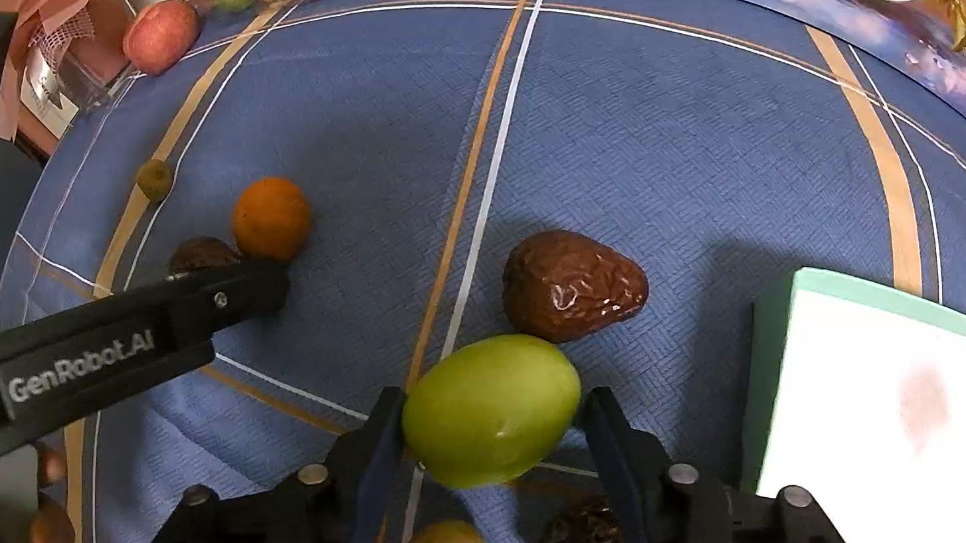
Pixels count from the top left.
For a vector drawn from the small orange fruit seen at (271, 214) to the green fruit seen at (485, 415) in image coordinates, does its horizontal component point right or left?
right
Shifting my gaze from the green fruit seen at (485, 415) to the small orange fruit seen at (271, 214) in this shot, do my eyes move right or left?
left
